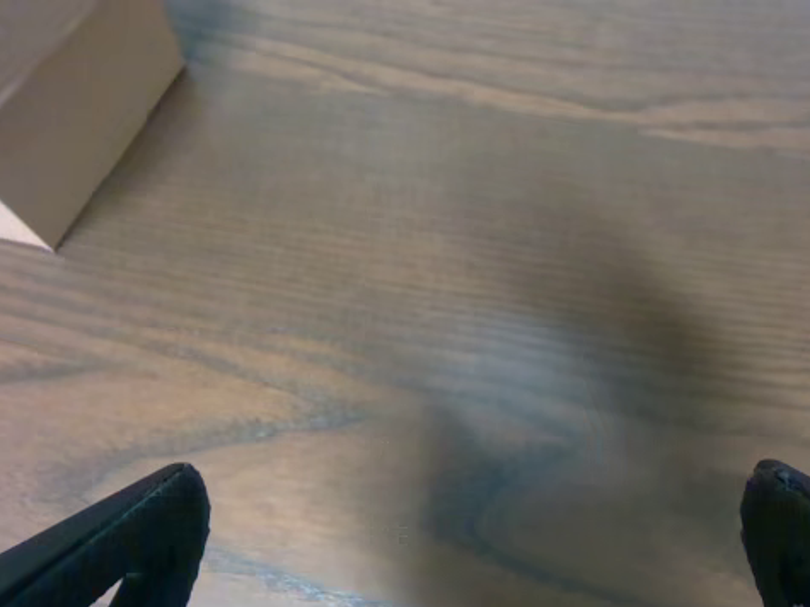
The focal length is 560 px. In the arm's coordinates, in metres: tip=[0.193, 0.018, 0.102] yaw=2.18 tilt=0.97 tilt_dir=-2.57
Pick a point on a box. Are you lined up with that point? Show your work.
Box: pixel (52, 69)
Where the gripper would land, going straight down: (453, 573)
Gap right in the image ~ -0.170 m
Gap up in the image ~ 0.179 m
Image right, in the arm's axes = (cos(yaw), sin(yaw)) = (cos(2.18), sin(2.18)) = (-0.572, 0.820)
Image up, in the arm's axes = (-sin(yaw), cos(yaw)) = (-0.820, -0.572)
Move = gap right * image right + gap up * image up = -0.170 * (-0.572, 0.820) + 0.179 * (-0.820, -0.572) = (-0.050, -0.242) m
Goal = tip + move = (0.193, 0.018) + (-0.050, -0.242) = (0.143, -0.224) m
Length of the move = sqrt((-0.050)**2 + (-0.242)**2) = 0.247 m
Lined up (within 0.02 m)? 0.247 >= 0.02, so no
